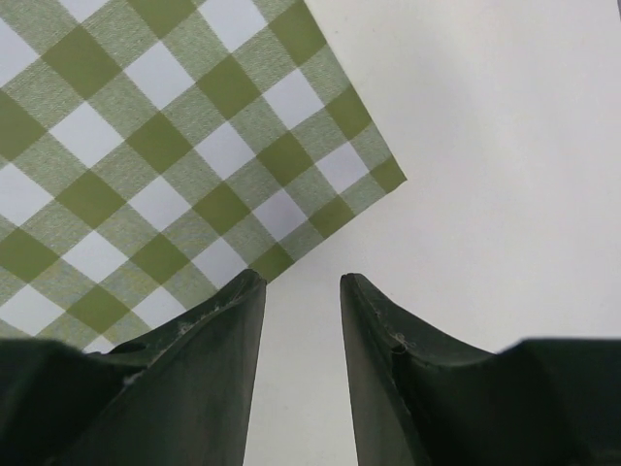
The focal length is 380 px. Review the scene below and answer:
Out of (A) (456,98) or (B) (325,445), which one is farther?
(B) (325,445)

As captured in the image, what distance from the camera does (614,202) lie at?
1.105 ft

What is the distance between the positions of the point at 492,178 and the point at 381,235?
0.313ft

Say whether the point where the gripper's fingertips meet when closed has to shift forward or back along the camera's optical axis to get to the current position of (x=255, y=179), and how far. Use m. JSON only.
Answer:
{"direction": "forward", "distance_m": 0.074}

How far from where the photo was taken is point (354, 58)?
0.216 meters

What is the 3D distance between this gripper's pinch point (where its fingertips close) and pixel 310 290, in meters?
0.121

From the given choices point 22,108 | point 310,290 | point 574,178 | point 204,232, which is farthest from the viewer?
point 574,178

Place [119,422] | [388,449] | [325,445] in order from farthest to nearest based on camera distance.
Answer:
[325,445]
[388,449]
[119,422]

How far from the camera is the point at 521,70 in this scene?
0.830ft

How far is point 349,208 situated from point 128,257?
0.134 metres

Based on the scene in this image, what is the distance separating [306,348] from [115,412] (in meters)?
0.253

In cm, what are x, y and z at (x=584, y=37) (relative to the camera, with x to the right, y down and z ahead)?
(19.3, -13.6, 26.1)

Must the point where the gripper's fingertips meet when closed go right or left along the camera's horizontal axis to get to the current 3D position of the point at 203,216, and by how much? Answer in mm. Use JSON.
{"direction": "left", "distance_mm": 58}

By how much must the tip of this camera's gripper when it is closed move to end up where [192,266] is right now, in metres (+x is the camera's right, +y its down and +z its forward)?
(-0.067, 0.002, 0.083)

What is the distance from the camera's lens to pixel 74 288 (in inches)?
8.57

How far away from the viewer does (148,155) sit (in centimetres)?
20.3

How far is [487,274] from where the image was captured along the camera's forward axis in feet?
1.042

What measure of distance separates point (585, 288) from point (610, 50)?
8.58 inches

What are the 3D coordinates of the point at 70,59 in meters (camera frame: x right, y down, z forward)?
(-0.111, -0.082, 0.178)

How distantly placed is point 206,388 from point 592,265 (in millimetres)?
411

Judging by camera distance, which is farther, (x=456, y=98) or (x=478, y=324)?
(x=478, y=324)

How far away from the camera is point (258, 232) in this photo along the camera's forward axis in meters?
0.234

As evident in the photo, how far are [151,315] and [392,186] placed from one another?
0.557ft

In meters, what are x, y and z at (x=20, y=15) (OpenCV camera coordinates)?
(-0.126, -0.096, 0.167)

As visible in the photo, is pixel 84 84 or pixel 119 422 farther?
pixel 84 84

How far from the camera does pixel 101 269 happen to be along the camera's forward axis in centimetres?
21.8

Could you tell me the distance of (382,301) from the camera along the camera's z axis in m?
0.106
